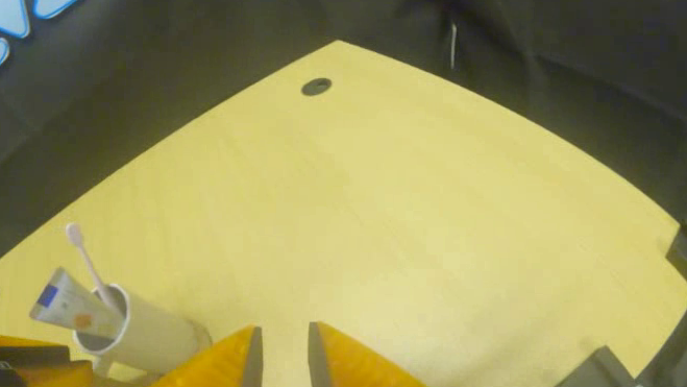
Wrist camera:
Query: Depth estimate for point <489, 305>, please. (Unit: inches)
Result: 11 inches
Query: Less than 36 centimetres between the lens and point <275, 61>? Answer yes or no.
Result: no
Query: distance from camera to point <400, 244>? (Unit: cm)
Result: 33 centimetres
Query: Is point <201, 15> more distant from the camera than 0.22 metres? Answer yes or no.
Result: yes
